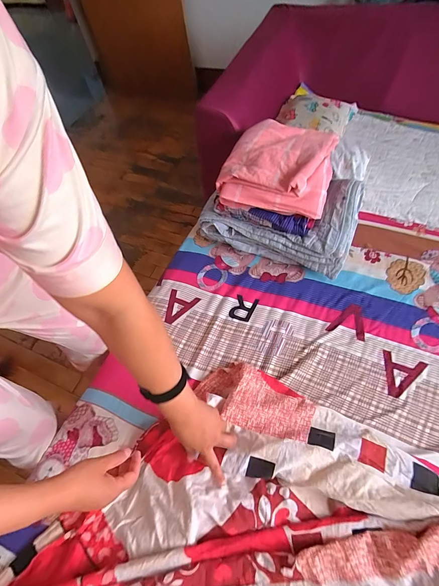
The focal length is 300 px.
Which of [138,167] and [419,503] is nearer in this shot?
[419,503]

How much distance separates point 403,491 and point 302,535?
19.3cm

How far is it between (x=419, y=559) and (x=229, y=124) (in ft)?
3.639

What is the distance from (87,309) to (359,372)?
23.81 inches

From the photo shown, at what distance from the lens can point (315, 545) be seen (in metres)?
0.488

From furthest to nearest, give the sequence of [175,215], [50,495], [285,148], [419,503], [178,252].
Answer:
1. [175,215]
2. [178,252]
3. [285,148]
4. [419,503]
5. [50,495]

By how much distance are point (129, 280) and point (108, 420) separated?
493mm

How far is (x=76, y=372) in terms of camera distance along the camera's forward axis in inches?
48.03

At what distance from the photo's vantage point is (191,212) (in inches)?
64.64

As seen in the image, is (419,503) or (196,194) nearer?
(419,503)

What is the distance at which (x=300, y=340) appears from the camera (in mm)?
731

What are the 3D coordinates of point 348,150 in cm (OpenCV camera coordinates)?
(43.1, -47.8, 98.7)

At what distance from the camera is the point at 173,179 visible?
6.142ft

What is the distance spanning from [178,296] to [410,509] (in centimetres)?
65.5

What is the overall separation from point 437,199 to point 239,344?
2.885 ft

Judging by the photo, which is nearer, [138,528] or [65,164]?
[65,164]

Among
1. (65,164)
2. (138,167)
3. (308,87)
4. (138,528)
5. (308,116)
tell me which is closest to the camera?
(65,164)

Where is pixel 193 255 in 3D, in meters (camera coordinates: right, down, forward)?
(-0.082, -0.117, 0.922)

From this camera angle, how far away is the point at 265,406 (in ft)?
2.004

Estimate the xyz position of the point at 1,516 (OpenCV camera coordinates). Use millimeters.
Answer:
(-245, 252, 333)

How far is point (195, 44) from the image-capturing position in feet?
6.157

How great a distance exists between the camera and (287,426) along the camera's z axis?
601 mm

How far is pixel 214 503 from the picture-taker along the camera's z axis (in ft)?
1.768
